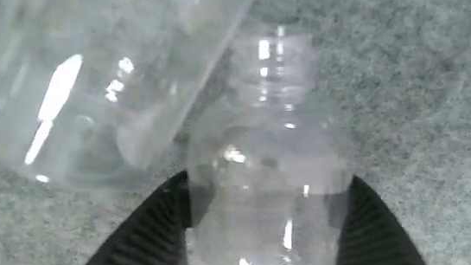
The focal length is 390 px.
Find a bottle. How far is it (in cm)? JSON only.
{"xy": [270, 172], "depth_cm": 11.1}
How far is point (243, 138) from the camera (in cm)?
11.0
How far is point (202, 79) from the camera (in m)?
0.11
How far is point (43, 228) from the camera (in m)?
0.13
